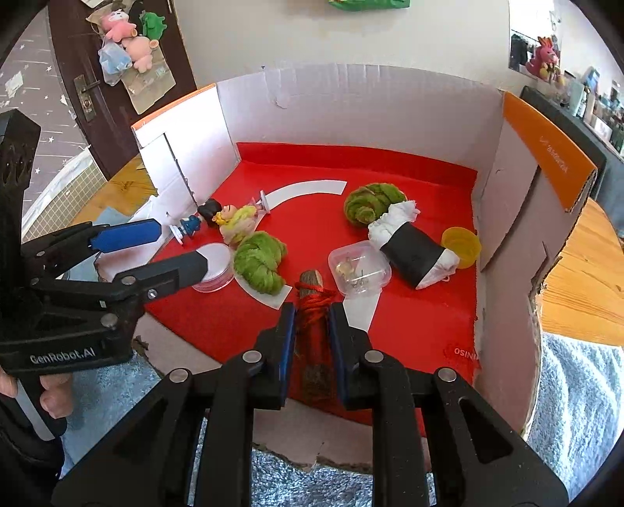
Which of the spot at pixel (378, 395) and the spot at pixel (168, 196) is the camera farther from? The spot at pixel (168, 196).
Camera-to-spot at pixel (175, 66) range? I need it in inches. 38.2 inches.
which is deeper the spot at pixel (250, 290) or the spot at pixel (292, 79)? The spot at pixel (292, 79).
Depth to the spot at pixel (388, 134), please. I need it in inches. 7.3 inches.
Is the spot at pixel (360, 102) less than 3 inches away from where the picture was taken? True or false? False.
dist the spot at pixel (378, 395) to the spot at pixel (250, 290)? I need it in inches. 4.5 inches.
